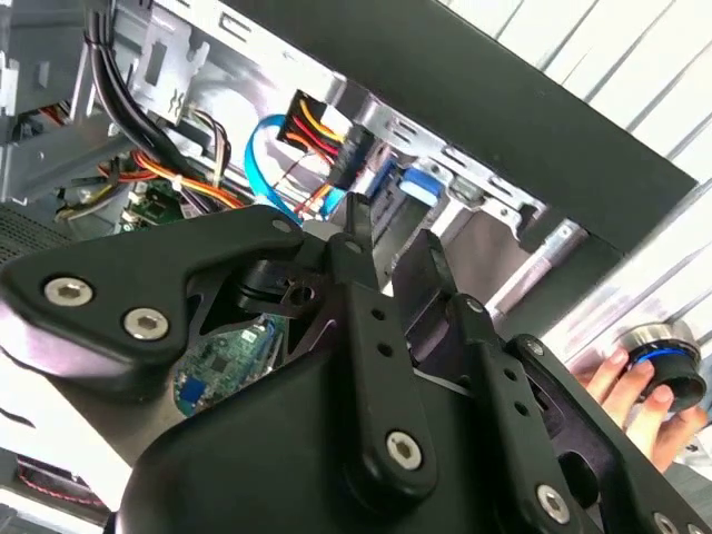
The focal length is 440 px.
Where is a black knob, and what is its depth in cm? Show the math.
Location: (662, 361)
Edge pixels: (650, 323), (681, 410)
Size in the image = sqrt((681 - 650)^2 + (410 - 323)^2) = 92 px
Actual size: about 7.6 cm
Distance = focal length * actual size / size in the image = 440 * 7.6 / 92 = 36.3 cm
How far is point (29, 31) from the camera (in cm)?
23.8
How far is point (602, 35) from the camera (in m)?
0.289
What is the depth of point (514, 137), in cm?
15.7
